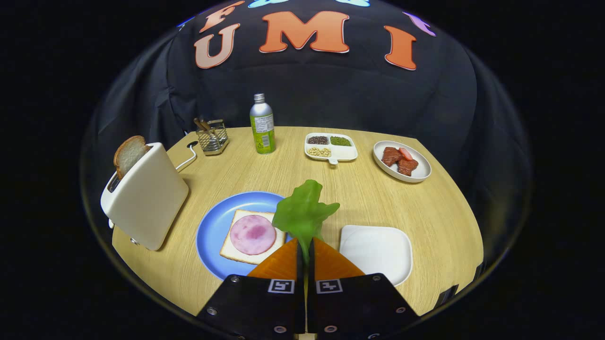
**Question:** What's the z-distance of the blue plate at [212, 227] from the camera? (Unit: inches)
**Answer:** 8.8 in.

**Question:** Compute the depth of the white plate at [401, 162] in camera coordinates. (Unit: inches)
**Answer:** 16.1 in.

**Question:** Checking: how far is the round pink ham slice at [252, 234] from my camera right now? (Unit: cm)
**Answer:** 21.5 cm.

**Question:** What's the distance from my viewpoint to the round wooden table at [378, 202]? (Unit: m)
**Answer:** 0.311 m.

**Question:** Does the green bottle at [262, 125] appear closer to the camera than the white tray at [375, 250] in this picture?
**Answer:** No.

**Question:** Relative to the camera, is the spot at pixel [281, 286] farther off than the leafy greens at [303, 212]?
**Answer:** No.

